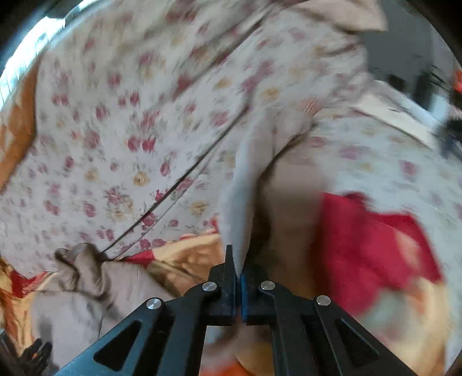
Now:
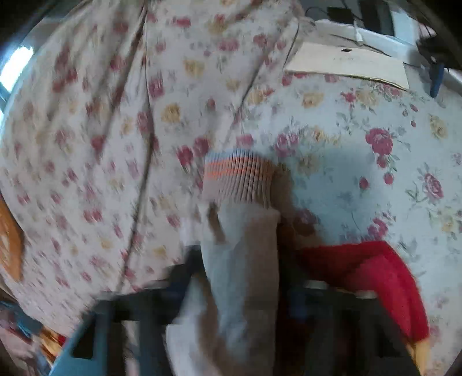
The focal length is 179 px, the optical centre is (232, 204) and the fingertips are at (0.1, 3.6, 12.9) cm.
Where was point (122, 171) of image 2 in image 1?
[202, 116]
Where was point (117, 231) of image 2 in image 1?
[164, 169]
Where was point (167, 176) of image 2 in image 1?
[247, 139]
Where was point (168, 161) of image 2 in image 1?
[254, 127]
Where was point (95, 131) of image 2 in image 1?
[186, 72]
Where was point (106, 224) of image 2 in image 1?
[155, 158]
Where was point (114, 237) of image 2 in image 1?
[156, 175]
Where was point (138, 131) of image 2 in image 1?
[239, 92]
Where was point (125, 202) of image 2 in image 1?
[192, 143]
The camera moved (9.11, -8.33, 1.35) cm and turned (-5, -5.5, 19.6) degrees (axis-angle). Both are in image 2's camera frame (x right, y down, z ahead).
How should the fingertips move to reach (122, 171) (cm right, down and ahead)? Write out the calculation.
Match in image 1: (202, 116)
Lens distortion: too large to triangulate
Depth by eye ≈ 21.7 cm
Right of the camera ≈ -15.7 cm
Down from the camera ≈ -4.7 cm
From the fingertips = (right, down, depth) - fingertips = (-15.7, -4.7, 21.7) - (0.1, 3.6, 12.9) = (-15.8, -8.3, 8.8) cm
Is that point where the fingertips would close? no
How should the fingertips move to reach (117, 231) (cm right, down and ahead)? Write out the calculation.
Match in image 1: (164, 169)
Lens distortion: too large to triangulate
Depth by eye ≈ 23.9 cm
Right of the camera ≈ -18.3 cm
Down from the camera ≈ 4.2 cm
From the fingertips = (right, down, depth) - fingertips = (-18.3, 4.2, 23.9) - (0.1, 3.6, 12.9) = (-18.4, 0.6, 11.0) cm
Is that point where the fingertips would close? no
